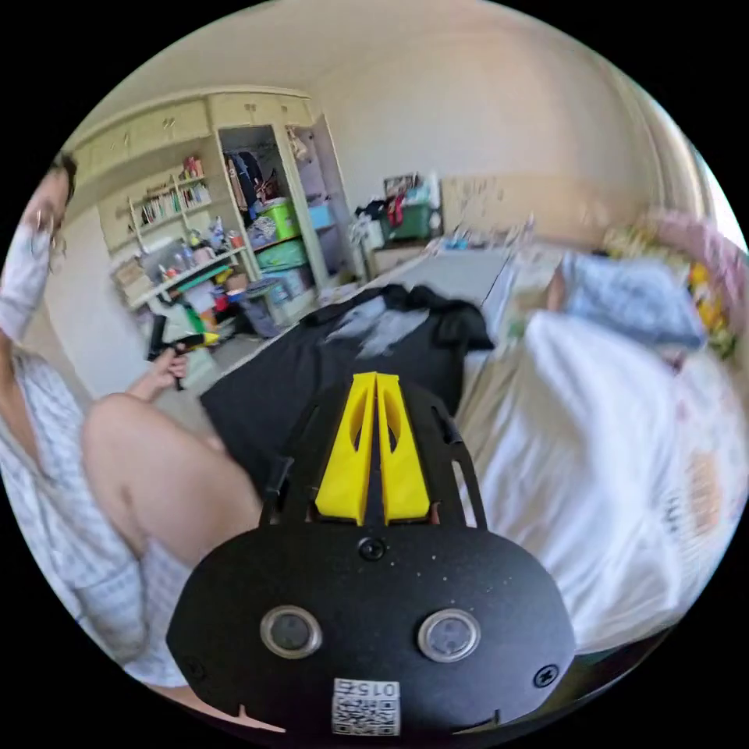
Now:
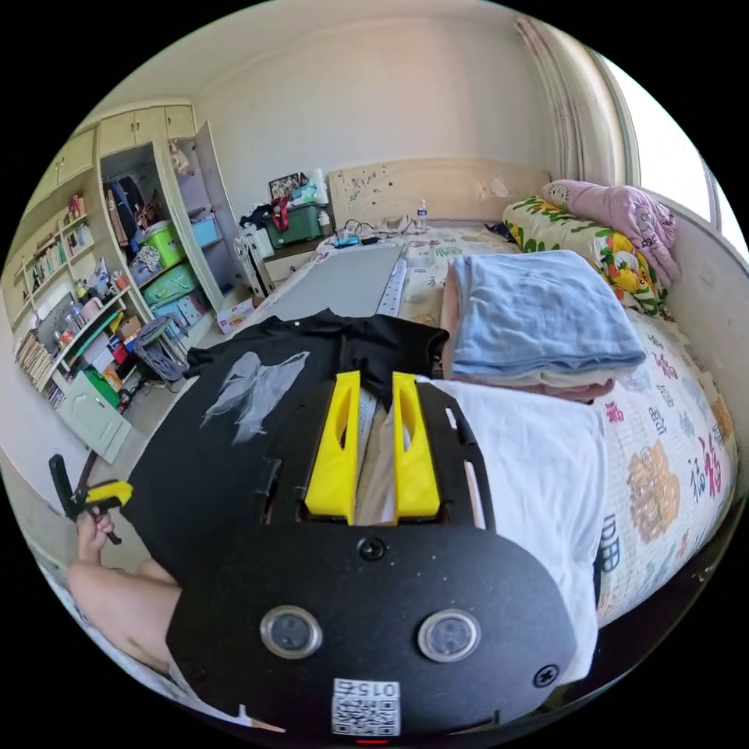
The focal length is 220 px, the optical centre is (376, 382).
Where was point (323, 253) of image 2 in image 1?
[432, 251]
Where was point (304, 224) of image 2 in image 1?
[416, 223]
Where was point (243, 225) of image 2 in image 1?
[358, 214]
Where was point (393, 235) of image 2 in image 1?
[501, 244]
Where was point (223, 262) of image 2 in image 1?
[333, 246]
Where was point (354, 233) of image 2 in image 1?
[463, 237]
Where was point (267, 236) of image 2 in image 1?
[379, 229]
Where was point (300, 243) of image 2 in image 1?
[411, 240]
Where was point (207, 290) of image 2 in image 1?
[314, 268]
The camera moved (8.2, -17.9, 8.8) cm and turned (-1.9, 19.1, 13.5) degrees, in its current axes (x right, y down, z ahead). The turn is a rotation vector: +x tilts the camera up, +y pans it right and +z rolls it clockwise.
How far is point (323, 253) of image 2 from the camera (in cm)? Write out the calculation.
Same point in image 1: (432, 251)
Lens distortion: too large to triangulate
Estimated depth ≈ 155.9 cm
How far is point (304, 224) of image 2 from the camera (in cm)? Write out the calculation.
Same point in image 1: (416, 223)
Lens distortion: too large to triangulate
Estimated depth ≈ 183.0 cm
